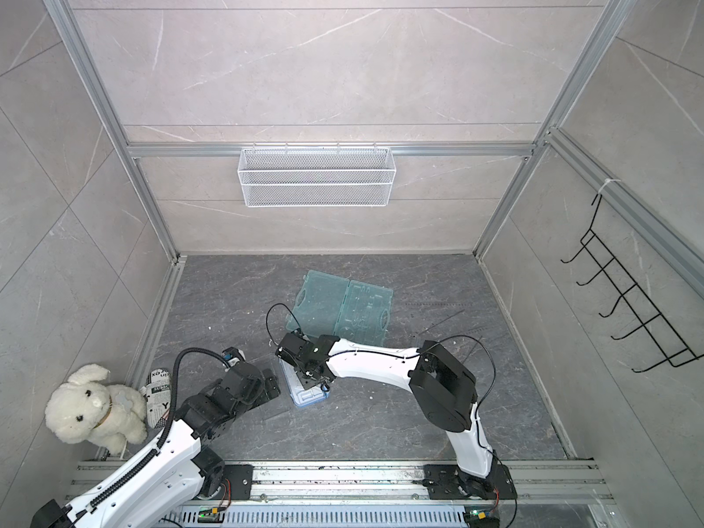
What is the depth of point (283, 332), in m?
1.012
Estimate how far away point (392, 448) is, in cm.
80.1
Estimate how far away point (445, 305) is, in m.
1.085
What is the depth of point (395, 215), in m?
1.144
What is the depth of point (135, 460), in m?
0.489
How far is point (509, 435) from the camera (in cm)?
82.2
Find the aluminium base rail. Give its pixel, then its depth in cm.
(273, 482), 76.5 cm
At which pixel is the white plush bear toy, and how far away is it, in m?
(118, 417), 0.762 m
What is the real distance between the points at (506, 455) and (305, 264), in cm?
81.4
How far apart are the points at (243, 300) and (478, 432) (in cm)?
77.3
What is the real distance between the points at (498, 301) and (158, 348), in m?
1.165
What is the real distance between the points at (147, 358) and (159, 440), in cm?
54.5
